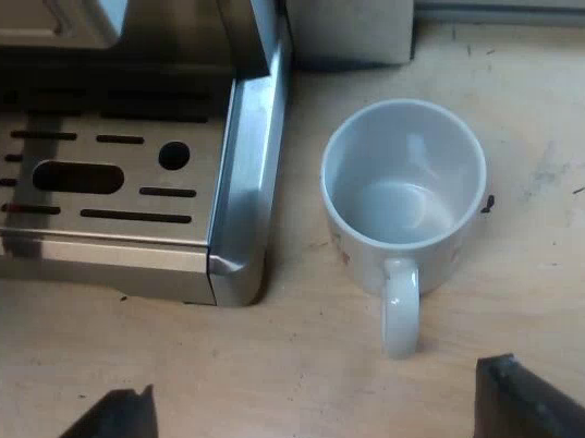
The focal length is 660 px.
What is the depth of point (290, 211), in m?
0.434
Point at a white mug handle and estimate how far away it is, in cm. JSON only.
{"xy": [402, 291], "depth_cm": 32.4}
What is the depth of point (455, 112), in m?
0.441
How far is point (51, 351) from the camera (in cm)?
42.3
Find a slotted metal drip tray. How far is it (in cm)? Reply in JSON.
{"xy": [94, 155], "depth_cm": 39.7}
